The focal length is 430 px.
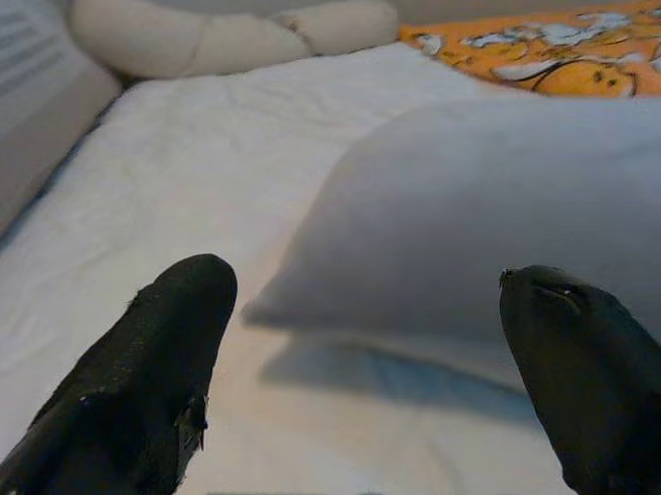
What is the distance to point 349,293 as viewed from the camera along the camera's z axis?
0.233 metres

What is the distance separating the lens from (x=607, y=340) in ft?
0.223

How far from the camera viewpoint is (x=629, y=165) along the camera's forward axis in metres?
0.189

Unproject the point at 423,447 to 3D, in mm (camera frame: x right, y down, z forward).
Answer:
(52, 112, 239)

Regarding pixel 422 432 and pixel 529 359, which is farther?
pixel 422 432

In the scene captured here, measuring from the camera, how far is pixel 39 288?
1.293ft

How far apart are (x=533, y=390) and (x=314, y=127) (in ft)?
1.952

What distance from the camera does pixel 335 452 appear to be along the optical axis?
0.795 ft

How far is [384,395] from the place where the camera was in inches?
10.51

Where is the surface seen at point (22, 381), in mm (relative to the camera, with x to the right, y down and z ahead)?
(-221, 96, 311)

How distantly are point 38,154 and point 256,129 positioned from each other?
0.282 m

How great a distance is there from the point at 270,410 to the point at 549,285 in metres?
0.221

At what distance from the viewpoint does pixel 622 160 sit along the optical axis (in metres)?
0.192

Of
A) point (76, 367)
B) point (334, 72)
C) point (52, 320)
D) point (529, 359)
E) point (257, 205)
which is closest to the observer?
point (76, 367)

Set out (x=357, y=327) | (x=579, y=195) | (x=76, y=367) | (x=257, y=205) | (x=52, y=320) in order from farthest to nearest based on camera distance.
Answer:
(x=257, y=205)
(x=52, y=320)
(x=357, y=327)
(x=579, y=195)
(x=76, y=367)

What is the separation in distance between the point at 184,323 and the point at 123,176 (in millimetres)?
562

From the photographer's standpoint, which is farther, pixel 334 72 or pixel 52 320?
pixel 334 72

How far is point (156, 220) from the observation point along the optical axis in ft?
1.541

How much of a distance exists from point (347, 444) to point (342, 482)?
0.021m

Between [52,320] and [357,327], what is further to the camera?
[52,320]

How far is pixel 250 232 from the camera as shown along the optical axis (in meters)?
0.430

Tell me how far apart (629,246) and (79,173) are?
0.628m

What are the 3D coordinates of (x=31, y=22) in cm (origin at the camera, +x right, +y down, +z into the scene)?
(-42.2, -31.9, 61.5)
